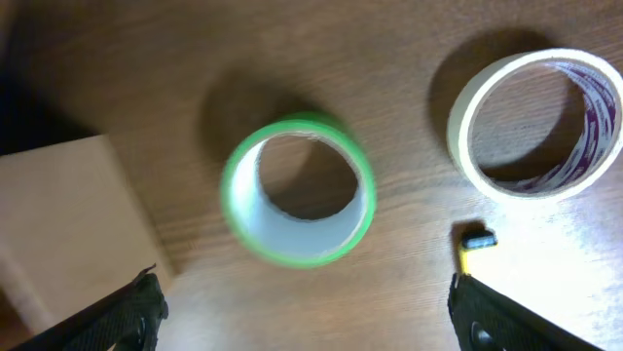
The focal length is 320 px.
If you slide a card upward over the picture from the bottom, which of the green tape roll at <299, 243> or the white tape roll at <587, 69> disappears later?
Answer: the white tape roll
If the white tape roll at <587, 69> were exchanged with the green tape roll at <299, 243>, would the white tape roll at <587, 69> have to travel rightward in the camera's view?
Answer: no
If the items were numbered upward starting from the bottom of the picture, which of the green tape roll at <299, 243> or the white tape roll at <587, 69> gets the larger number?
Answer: the white tape roll
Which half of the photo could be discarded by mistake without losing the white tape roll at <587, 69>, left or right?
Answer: left
